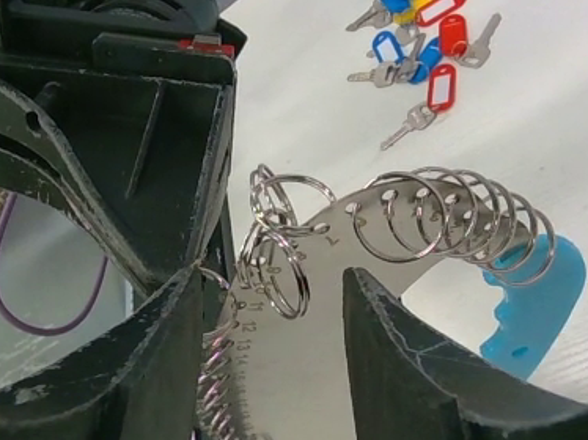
The spot at (62,58) is at a depth of 21.6 centimetres.
The spot at (60,344) is at a depth of 66.9 centimetres.
The spot at (164,157) is at a depth of 19.7 centimetres.
The spot at (459,418) is at a depth of 6.2 centimetres.
The spot at (233,107) is at a depth of 22.3 centimetres.
